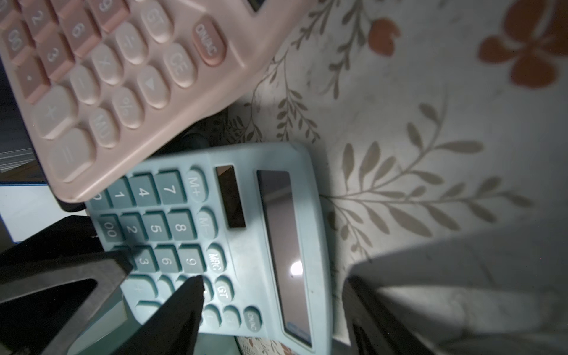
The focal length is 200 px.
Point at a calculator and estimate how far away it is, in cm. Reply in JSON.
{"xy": [216, 213], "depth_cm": 10.8}
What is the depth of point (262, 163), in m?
0.091
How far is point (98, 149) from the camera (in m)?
0.087
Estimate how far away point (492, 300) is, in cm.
6.2
